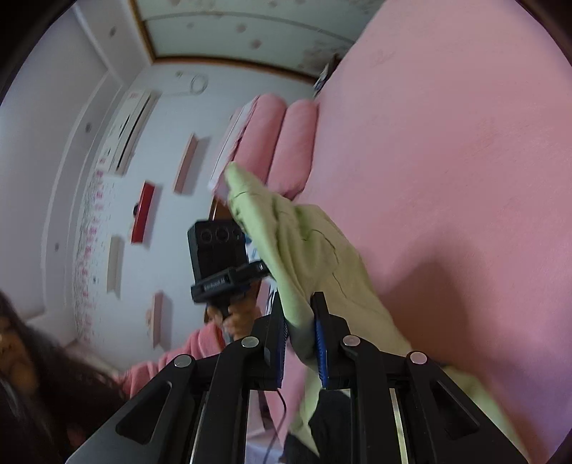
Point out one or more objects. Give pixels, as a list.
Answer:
- garment [307,250]

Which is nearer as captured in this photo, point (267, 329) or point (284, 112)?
point (267, 329)

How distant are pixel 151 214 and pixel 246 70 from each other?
1861 millimetres

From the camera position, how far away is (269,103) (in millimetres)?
1173

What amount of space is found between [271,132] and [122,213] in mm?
1622

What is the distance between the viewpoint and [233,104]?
6.035 ft

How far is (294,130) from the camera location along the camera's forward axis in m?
1.174

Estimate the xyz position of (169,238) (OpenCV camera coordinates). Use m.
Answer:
(-1.090, -0.045, 1.748)

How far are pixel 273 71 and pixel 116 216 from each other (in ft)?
7.542

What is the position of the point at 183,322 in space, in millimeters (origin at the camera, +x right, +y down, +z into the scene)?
(-1016, 749, 1793)

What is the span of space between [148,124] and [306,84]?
5.876 ft

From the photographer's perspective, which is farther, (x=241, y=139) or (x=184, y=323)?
(x=184, y=323)

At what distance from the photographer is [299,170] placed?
3.807ft

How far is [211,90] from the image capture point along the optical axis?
177.7cm

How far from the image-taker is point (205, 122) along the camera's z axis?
178.3cm

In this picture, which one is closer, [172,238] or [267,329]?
[267,329]

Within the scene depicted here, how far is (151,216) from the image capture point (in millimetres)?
1703

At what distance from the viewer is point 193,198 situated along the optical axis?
1.781 meters
